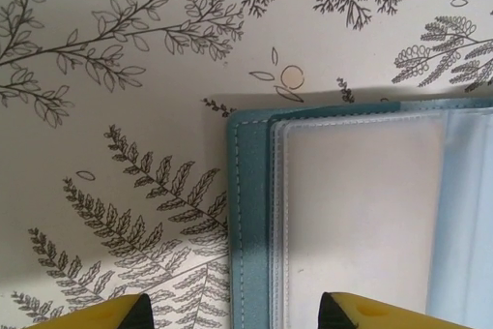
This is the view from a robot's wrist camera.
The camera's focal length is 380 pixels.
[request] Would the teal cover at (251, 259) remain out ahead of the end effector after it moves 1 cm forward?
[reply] Yes
